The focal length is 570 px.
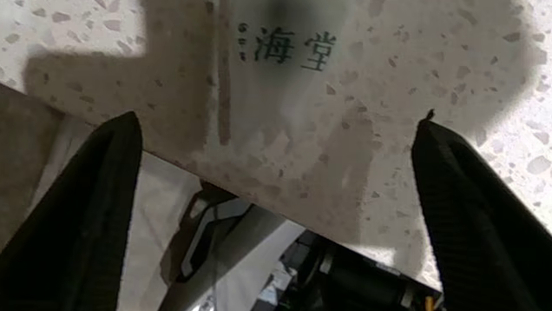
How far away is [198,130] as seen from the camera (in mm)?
164

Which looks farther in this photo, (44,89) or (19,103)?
(19,103)

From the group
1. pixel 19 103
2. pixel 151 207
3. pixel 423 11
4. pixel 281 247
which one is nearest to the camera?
pixel 423 11

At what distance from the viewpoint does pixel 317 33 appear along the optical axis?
0.13 metres

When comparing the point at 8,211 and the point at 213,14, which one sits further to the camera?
the point at 8,211

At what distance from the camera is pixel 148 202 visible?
1.18 m

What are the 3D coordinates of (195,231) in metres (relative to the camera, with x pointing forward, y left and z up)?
(1.016, 0.148, -0.137)

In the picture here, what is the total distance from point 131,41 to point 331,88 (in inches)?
2.24

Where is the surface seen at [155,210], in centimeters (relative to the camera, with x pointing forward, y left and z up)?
(119.7, 26.1, -11.8)

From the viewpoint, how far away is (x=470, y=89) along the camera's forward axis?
0.16 meters

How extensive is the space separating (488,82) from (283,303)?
34.99 inches

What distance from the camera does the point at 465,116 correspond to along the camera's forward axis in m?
0.16

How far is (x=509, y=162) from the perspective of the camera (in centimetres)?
16.4

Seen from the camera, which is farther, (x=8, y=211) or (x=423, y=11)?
(x=8, y=211)

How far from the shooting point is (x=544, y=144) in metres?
0.16

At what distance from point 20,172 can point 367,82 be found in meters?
0.40

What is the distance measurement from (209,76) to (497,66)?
77 mm

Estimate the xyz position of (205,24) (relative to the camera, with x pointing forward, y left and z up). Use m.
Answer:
(0.152, 0.019, 0.035)

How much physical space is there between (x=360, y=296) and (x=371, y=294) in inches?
0.81

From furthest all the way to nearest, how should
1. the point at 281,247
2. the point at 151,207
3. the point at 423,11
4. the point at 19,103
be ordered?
the point at 151,207 > the point at 281,247 > the point at 19,103 > the point at 423,11

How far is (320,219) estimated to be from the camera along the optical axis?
17.3 centimetres

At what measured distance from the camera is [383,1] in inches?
5.87
